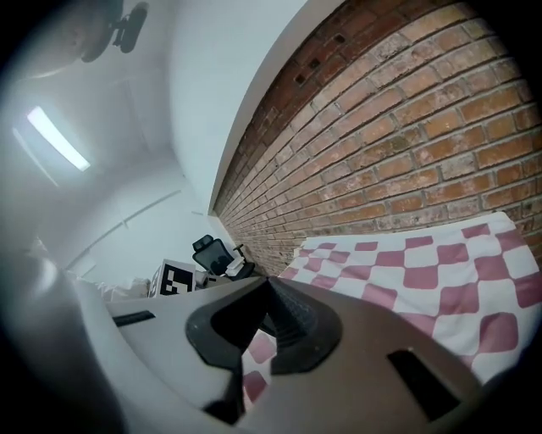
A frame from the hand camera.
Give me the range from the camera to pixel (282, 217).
approximately 0.800 metres

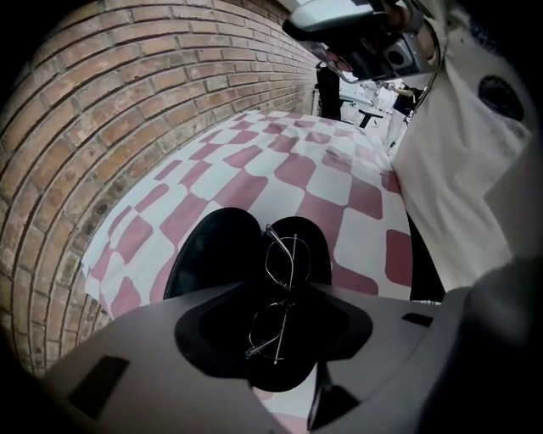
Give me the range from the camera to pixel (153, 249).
approximately 0.157 metres

